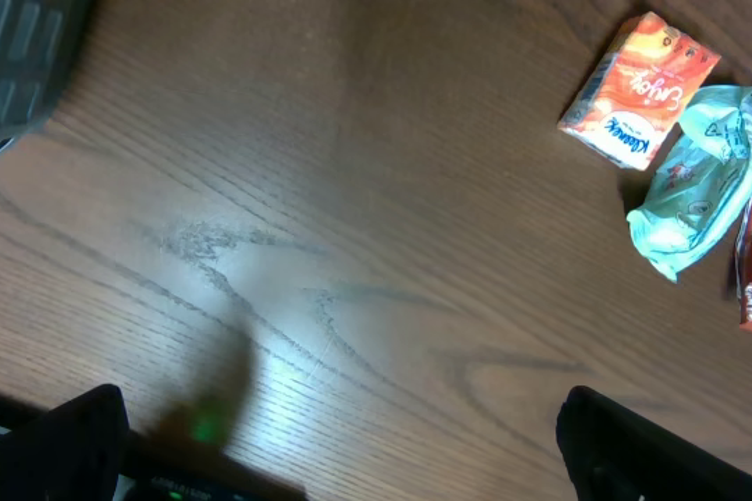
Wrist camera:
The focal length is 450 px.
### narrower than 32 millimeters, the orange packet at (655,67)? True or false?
False.

